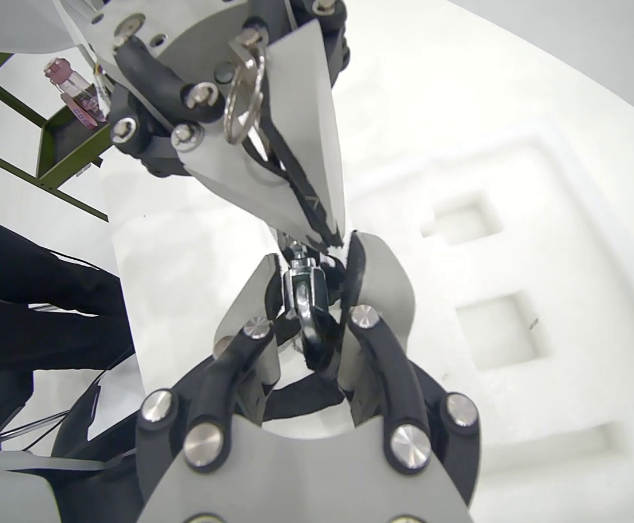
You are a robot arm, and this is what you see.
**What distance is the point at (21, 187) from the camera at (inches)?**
64.4

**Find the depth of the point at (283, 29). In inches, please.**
2.9

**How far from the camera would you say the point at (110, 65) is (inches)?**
3.3

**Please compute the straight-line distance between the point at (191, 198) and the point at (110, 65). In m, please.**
0.312

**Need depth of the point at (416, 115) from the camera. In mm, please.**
296

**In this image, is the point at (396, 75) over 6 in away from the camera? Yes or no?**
Yes.

